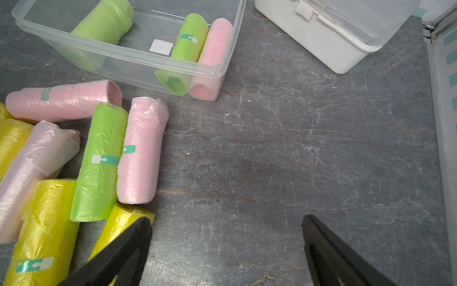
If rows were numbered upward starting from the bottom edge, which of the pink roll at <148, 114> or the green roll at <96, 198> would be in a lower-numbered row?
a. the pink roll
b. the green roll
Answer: b
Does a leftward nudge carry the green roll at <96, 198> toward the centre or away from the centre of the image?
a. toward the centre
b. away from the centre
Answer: b
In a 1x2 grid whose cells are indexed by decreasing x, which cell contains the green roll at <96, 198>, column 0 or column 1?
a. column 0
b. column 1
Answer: b
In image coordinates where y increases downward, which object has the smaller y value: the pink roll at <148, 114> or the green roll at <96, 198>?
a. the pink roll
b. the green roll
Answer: a
